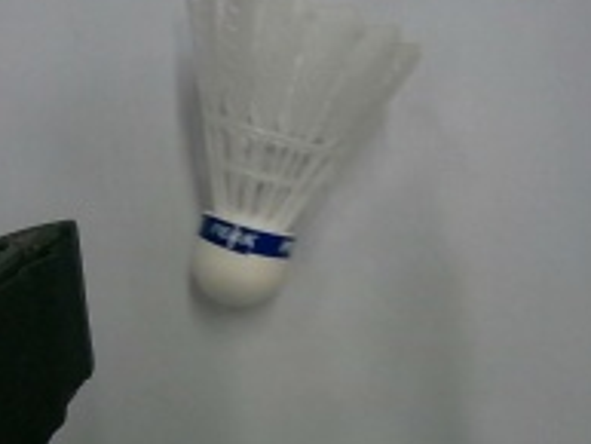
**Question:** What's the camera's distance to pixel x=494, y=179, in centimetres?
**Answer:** 19.5 centimetres

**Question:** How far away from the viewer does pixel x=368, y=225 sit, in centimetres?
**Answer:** 19.6 centimetres

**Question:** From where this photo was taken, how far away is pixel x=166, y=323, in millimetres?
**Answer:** 194 millimetres

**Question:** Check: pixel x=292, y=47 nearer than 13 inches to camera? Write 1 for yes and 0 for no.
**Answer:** 1

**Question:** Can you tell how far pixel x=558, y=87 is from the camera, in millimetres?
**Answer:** 200 millimetres

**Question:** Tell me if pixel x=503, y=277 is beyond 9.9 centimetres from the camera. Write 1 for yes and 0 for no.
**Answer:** 1

